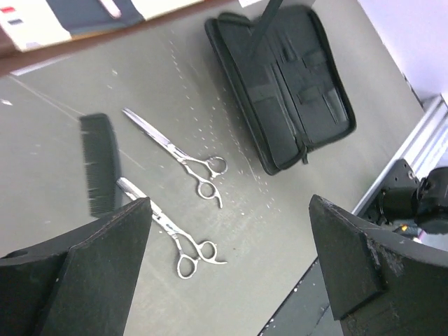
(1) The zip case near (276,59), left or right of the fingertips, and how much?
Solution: Best guess: 70 millimetres to the right.
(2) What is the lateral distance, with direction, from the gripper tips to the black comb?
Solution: 145 millimetres to the left or so.
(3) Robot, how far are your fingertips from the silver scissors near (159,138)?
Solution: 213 millimetres, roughly.
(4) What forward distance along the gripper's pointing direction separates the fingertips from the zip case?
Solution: I'd say 315 millimetres.
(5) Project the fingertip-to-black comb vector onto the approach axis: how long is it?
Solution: The black comb is 124 millimetres ahead.
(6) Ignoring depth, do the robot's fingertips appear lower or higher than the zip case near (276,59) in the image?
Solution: The robot's fingertips are lower in the image.
